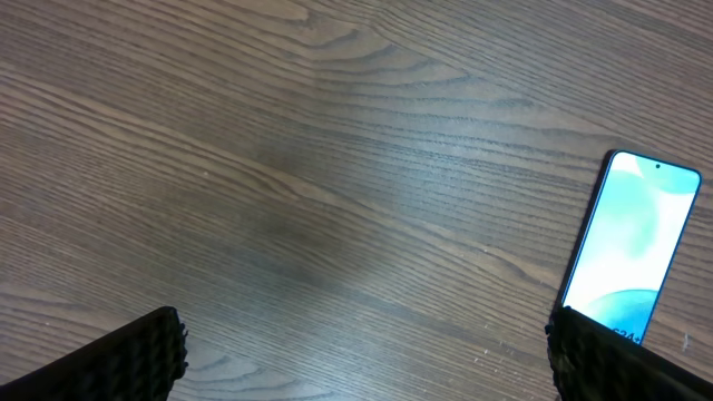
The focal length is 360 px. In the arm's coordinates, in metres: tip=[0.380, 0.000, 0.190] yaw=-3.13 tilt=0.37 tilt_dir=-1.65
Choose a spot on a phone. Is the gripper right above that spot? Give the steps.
Phone: pixel (647, 187)
Spot straight below the gripper: (347, 221)
Gap right in the picture: about 0.235 m
Gap up in the picture: about 0.030 m
Picture right, in the arm's axes = (cos(yaw), sin(yaw)) = (cos(-3.13), sin(-3.13)) = (-1.000, -0.012)
Picture up, in the arm's axes = (-sin(yaw), cos(yaw)) = (0.012, -1.000)
Move = gap right * picture right + gap up * picture up = 0.235 * (-1.000, -0.012) + 0.030 * (0.012, -1.000) = (-0.235, -0.033) m
Goal = tip + move = (0.380, 0.000) + (-0.235, -0.033) = (0.145, -0.033) m
Distance to move = sqrt((-0.235)^2 + (-0.033)^2) = 0.237 m
Lined up (within 0.02 m)? 0.237 >= 0.02, so no
